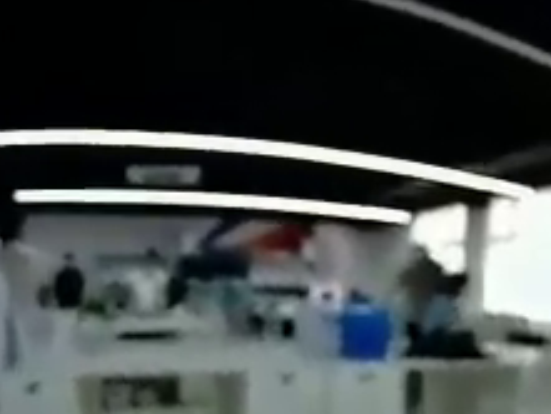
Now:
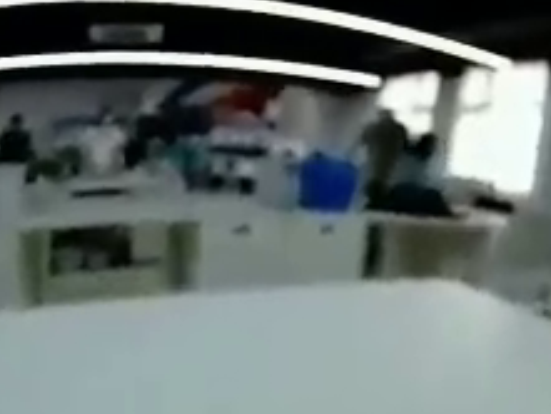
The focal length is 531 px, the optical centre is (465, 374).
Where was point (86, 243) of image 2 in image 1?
[136, 383]
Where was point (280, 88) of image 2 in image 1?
[314, 227]
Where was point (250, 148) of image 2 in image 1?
[290, 288]
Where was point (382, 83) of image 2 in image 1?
[412, 218]
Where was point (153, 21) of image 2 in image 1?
[189, 163]
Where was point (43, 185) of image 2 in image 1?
[92, 324]
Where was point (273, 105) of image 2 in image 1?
[308, 245]
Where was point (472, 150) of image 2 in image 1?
[501, 284]
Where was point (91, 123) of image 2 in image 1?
[134, 261]
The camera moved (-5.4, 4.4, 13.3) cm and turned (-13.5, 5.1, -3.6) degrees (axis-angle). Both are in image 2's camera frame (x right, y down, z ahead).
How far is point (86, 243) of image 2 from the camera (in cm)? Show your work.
Same point in image 1: (136, 383)
Lens distortion: too large to triangulate
Depth ~ 345.3 cm
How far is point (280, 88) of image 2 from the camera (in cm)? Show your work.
Same point in image 1: (314, 227)
Lens distortion: too large to triangulate
Depth ~ 500.5 cm
